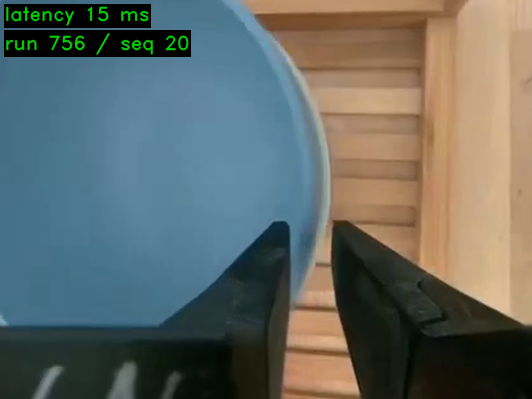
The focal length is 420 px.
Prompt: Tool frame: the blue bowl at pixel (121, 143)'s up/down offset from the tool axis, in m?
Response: 0.004 m up.

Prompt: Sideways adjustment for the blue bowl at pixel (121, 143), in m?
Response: 0.081 m to the left.

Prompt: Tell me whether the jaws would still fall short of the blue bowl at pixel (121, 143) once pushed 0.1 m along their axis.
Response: No.

